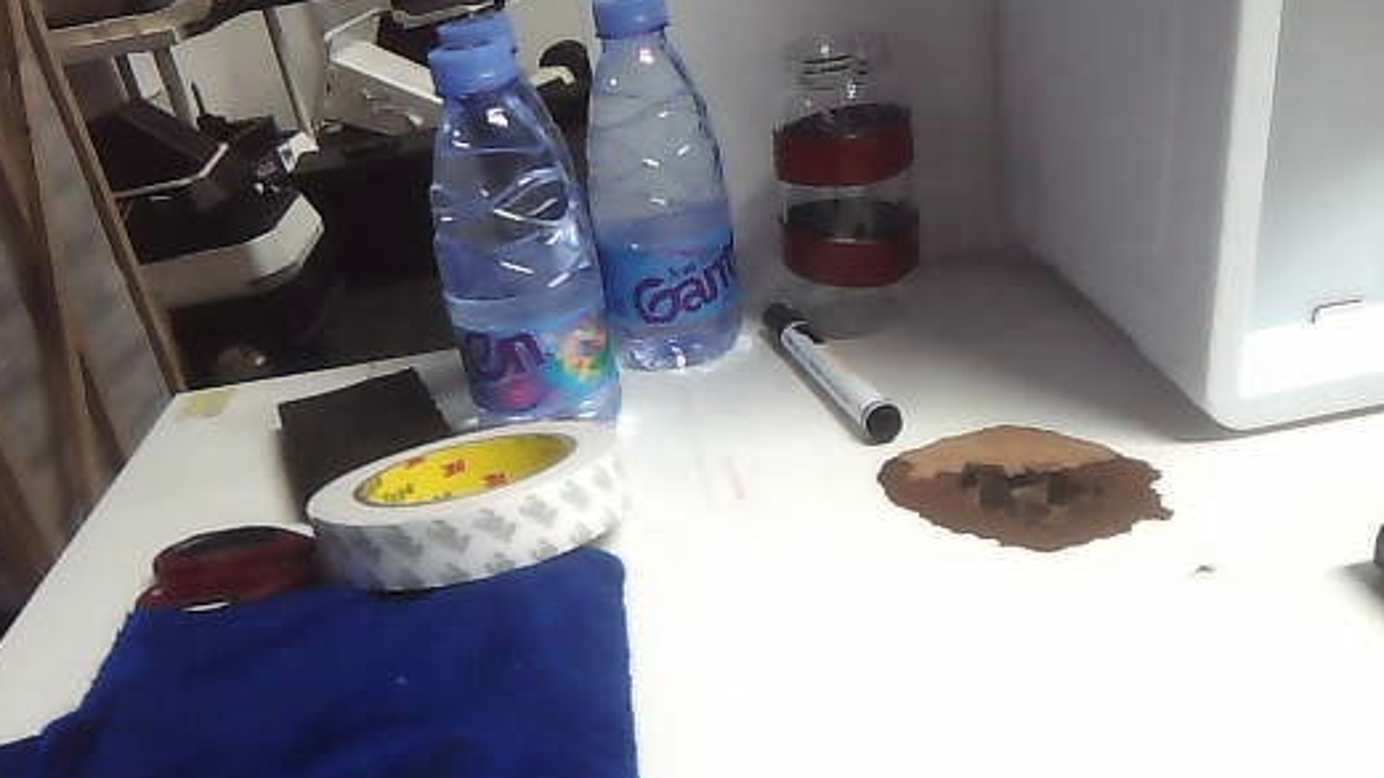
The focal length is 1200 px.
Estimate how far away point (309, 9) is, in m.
3.522
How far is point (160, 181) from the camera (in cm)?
249.5
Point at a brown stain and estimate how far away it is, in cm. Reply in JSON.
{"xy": [1016, 484], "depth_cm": 45.2}
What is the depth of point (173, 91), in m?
2.958
